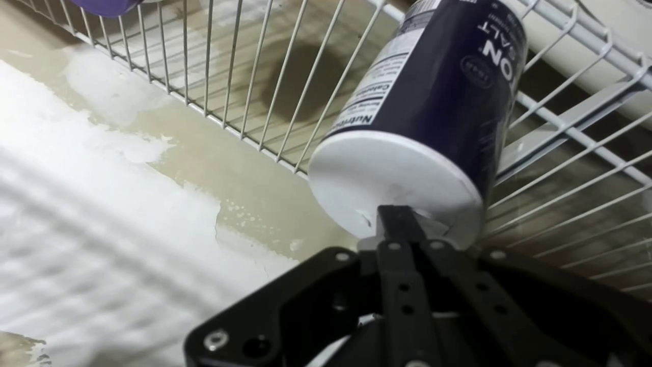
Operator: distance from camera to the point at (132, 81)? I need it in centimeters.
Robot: About 46.7 centimeters from the camera.
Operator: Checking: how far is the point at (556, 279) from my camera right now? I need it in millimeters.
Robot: It's about 109 millimeters away.
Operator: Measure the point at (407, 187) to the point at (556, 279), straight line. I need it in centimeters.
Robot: approx 6.6 centimeters
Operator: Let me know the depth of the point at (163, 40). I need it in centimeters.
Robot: Approximately 38.6 centimeters.
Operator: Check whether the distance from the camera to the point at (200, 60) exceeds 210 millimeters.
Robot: yes
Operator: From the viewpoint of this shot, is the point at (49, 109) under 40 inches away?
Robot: yes
